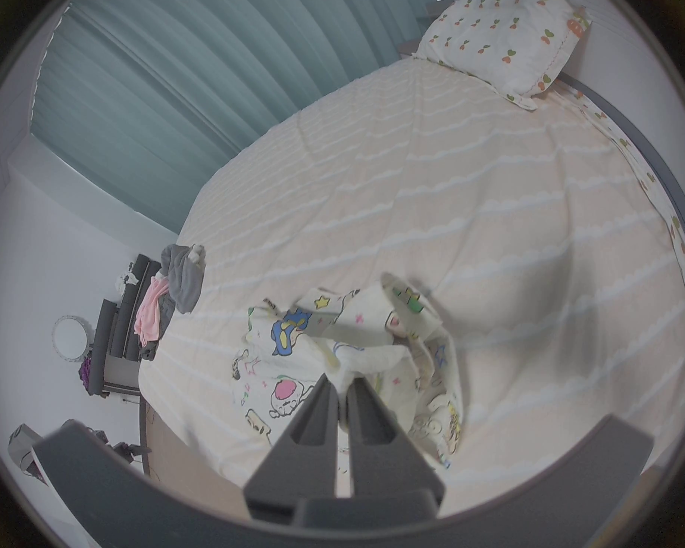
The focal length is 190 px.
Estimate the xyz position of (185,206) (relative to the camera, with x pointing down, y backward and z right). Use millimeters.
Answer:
(-731, -1679, -1721)

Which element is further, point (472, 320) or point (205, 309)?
point (205, 309)

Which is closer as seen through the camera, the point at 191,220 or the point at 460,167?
the point at 460,167

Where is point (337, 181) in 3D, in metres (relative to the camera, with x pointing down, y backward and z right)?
(-0.195, -0.385, -0.010)

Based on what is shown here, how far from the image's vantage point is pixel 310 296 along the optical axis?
0.297m

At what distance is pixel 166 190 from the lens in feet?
4.699

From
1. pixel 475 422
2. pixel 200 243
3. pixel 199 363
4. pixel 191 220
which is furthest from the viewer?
pixel 191 220

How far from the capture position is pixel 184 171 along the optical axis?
130.2 cm

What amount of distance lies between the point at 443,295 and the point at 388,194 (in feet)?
0.624

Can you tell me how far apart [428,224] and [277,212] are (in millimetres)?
354

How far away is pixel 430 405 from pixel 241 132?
1.741 meters

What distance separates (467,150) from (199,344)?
72.6 centimetres

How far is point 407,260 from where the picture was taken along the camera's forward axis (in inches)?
9.81

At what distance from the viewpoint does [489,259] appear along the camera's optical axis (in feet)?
0.644

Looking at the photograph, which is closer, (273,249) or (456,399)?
(456,399)

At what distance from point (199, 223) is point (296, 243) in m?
0.821

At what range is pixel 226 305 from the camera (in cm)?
41.2

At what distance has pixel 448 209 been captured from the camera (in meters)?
0.245

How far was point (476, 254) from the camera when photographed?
0.675 ft

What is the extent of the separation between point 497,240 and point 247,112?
5.198 ft

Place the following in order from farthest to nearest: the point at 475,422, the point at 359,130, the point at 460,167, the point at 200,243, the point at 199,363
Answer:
the point at 200,243, the point at 359,130, the point at 199,363, the point at 460,167, the point at 475,422

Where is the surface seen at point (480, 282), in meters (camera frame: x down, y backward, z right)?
(0.011, -0.194, 0.158)

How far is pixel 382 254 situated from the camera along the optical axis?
26.9 cm
